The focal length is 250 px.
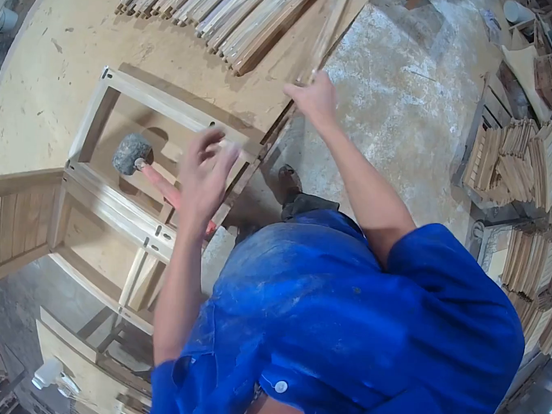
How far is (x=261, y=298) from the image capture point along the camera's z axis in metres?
0.300

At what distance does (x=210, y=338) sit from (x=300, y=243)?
0.183m

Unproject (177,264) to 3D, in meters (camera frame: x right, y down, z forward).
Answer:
(-0.145, 0.087, 0.346)

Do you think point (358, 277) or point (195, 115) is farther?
point (195, 115)

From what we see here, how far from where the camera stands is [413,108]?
4.187 feet

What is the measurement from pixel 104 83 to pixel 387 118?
1393 millimetres

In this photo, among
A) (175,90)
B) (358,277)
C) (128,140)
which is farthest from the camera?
(175,90)

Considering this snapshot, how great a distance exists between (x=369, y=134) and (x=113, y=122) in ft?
4.164

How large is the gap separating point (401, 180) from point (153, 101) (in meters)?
1.390

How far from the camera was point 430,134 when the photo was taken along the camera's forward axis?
4.303 feet

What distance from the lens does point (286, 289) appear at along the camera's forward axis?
288mm

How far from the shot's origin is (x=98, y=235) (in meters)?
0.573

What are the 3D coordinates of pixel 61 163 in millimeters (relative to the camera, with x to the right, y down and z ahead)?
(-625, -124, 524)

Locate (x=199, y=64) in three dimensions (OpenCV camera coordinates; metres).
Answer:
(-0.172, -0.330, 0.490)

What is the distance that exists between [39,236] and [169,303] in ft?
1.735

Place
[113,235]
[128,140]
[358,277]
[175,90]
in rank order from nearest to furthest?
[358,277], [128,140], [175,90], [113,235]

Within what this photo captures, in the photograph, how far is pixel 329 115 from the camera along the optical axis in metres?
0.419

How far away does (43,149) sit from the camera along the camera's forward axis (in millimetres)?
504

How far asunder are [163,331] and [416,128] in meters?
1.575

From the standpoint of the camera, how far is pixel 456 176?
134.8cm

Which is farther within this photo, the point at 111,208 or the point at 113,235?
the point at 113,235

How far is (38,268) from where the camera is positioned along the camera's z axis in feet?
4.565

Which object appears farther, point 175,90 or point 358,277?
point 175,90
